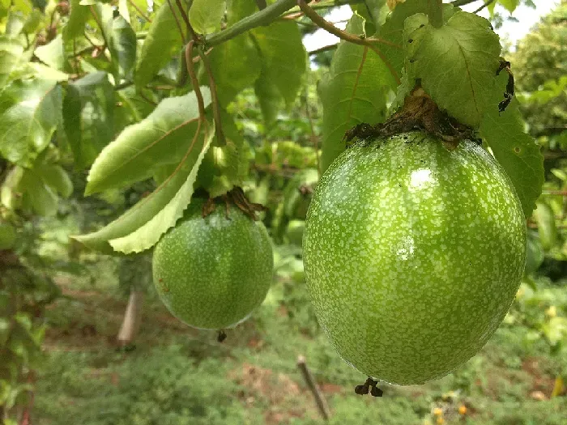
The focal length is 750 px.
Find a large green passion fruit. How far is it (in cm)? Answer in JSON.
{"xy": [412, 253], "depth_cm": 22.4}
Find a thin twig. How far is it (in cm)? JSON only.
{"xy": [213, 98], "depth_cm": 31.0}
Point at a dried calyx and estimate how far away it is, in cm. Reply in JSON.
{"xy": [417, 120], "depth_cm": 24.3}
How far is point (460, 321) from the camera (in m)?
0.225
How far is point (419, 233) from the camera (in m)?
0.225
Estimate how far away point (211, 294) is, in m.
0.314
